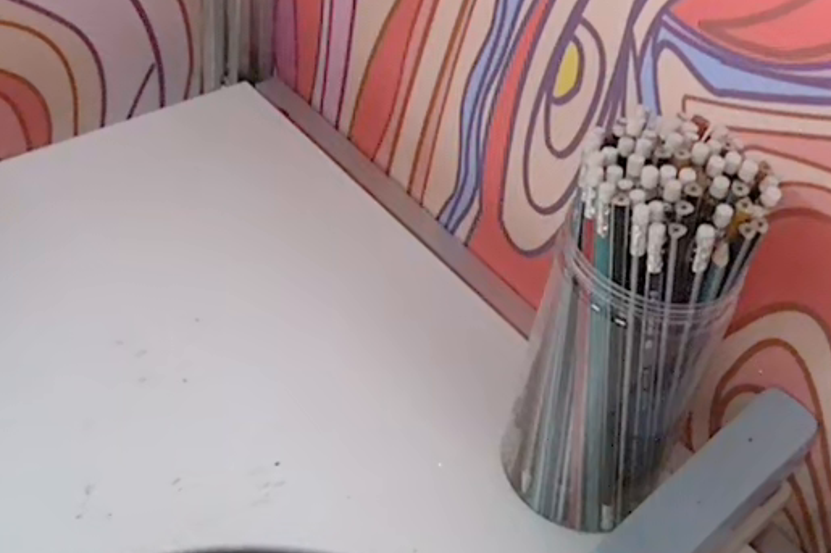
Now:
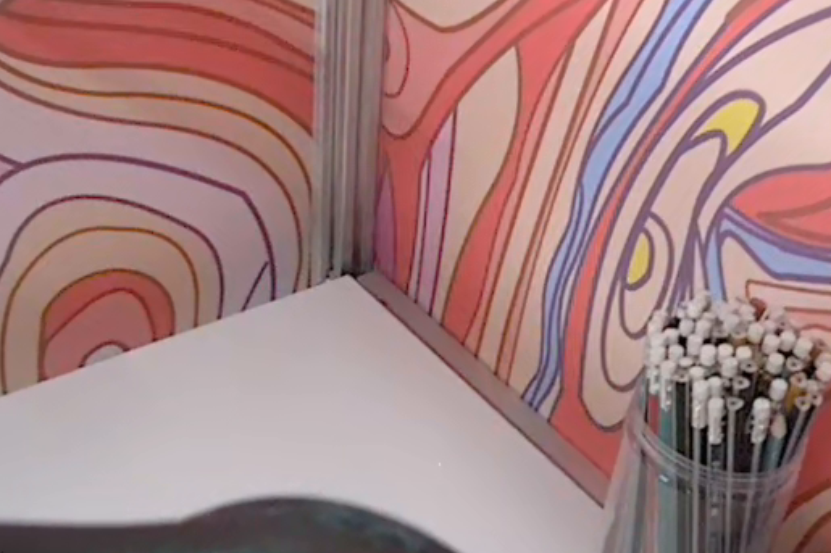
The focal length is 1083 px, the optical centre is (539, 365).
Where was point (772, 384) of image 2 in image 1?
[716, 209]
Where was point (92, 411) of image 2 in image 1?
out of view
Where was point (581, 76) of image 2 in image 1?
out of view
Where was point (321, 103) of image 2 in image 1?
out of view
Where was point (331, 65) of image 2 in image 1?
out of view
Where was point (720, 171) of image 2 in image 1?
out of view
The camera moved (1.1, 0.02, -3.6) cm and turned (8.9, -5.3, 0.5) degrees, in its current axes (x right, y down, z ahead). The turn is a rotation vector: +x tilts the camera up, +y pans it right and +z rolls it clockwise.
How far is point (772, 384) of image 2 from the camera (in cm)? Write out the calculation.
In image 1: (716, 209)
Lens distortion: small, but non-square pixels can throw off triangulation
Depth by eye ≈ 47.1 cm
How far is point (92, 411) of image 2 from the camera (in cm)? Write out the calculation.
In image 1: out of view, so can't triangulate
Depth by eye ≈ 67.0 cm
